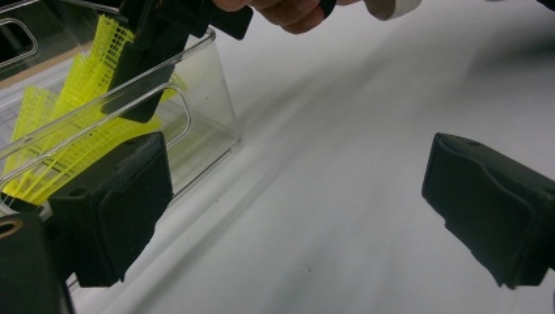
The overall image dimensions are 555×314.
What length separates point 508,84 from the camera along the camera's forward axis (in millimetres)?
212

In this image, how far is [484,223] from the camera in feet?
0.223

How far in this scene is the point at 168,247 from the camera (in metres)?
0.152

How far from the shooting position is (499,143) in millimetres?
173

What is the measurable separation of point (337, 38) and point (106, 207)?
0.294 m

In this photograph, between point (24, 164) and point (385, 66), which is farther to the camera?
point (385, 66)

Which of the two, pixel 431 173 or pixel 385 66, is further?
pixel 385 66

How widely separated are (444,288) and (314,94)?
16.2cm

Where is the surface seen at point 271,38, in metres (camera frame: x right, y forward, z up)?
(-0.007, 0.325, 0.136)

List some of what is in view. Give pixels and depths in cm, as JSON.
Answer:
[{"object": "box", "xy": [211, 98], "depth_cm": 16.9}]

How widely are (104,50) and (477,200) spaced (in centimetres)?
19.2

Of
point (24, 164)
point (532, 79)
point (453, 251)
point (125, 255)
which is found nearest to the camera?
point (125, 255)

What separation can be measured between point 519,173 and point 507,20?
0.317 m

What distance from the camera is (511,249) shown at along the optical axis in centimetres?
6.2

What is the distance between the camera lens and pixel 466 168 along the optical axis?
72 millimetres

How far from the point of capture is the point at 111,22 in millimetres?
160

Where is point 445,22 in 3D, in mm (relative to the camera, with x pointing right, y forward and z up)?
(178, 298, 142)

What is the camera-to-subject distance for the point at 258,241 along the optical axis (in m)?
0.148
